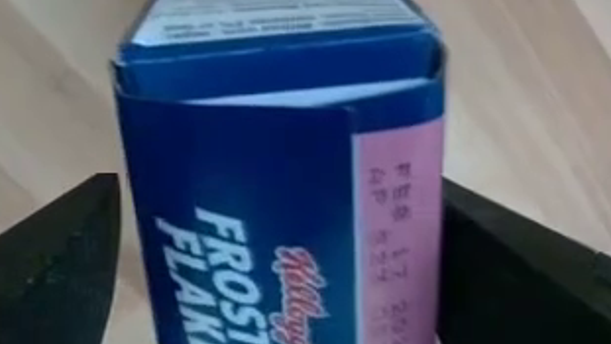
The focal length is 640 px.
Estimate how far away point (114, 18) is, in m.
0.20
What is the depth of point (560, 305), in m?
0.07
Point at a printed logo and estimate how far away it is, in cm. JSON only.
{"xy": [293, 266], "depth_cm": 8.4}
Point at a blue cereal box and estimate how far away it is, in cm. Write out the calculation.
Pixel: (281, 61)
Edge pixels: (132, 190), (439, 190)
Size in the image = 439 − 132 = 307 px
True size ≈ 4.0 cm
Distance = focal length × true size / size in the image = 640 × 4.0 / 307 = 8.3 cm
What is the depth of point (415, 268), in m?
0.09
